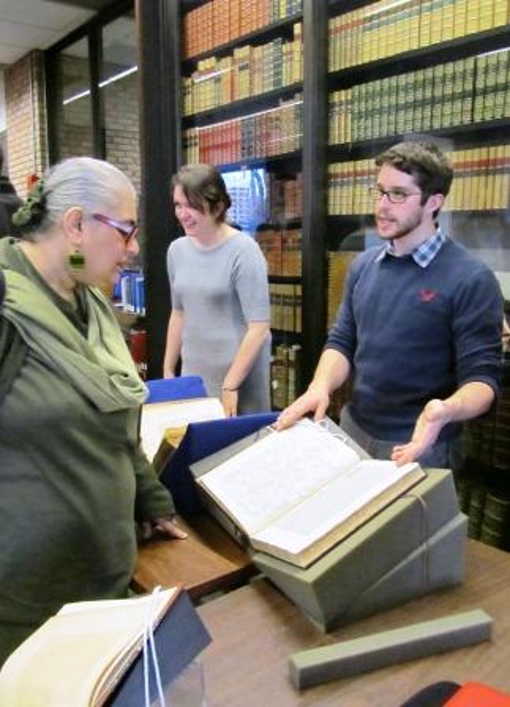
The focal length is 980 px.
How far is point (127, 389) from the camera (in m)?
1.862
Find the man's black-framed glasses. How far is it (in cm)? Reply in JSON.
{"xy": [392, 194], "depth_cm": 241.5}
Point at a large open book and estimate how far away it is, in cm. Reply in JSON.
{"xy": [303, 490], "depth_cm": 177.4}
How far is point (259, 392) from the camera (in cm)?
324.1
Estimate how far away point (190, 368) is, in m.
3.257
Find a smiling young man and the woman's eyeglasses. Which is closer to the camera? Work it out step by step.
Smiling young man: pixel (411, 325), depth ≈ 235.2 cm
Woman's eyeglasses: pixel (119, 226), depth ≈ 193.0 cm
Depths: 193.0 < 235.2
Closer to the camera: woman's eyeglasses
